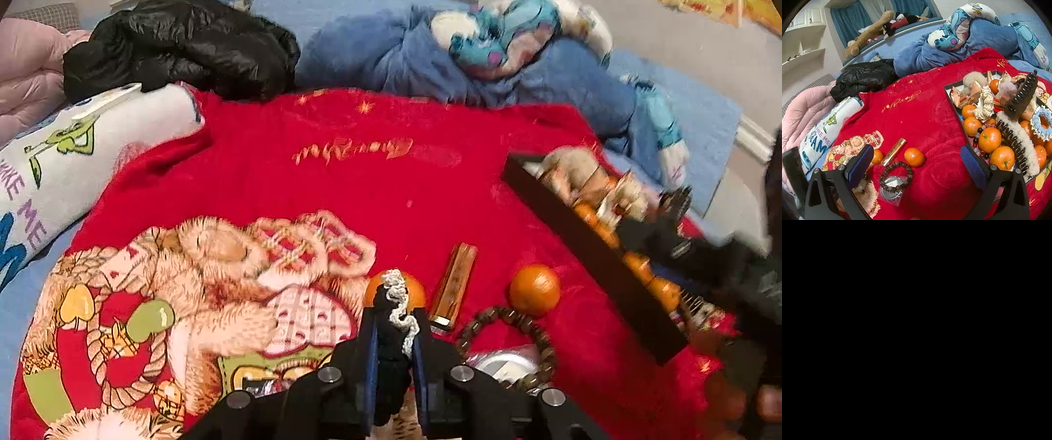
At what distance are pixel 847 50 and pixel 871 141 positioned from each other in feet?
4.849

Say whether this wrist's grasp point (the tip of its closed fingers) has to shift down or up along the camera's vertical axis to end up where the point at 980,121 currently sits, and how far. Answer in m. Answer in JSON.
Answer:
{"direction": "up", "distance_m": 0.025}

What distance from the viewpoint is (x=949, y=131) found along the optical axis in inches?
8.70

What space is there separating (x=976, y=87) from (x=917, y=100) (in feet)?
0.765

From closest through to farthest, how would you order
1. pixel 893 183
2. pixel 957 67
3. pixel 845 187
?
pixel 845 187 < pixel 893 183 < pixel 957 67

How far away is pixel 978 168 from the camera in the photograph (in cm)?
6.8

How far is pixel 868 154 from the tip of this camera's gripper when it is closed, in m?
0.062

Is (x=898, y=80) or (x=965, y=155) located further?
(x=898, y=80)

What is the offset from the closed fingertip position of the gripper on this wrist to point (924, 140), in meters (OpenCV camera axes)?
(0.017, 0.021, 0.099)

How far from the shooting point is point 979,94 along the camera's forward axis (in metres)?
0.190

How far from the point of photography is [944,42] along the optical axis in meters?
0.510

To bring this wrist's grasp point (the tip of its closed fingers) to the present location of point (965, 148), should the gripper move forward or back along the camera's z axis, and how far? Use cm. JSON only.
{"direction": "back", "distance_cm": 2.9}

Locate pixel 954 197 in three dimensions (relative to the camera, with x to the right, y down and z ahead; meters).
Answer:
(0.055, 0.121, 0.110)

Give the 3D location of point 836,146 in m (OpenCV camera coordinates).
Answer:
(-0.320, 0.125, 0.314)

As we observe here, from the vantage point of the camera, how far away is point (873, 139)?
0.981 ft

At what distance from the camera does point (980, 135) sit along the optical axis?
5.63 inches

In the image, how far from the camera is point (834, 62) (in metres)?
1.057

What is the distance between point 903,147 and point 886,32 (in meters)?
1.265

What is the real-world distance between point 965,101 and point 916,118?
0.143m

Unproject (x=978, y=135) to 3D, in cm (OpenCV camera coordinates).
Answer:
(10.5, 3.4, 15.2)

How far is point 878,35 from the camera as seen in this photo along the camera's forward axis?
3.278 feet

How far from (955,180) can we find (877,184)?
0.158 metres

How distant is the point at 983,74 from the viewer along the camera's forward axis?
27.0cm

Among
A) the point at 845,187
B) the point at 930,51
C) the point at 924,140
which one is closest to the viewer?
the point at 845,187

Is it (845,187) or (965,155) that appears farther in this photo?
(965,155)

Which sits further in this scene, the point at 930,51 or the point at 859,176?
the point at 930,51

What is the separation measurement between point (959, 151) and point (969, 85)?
171mm
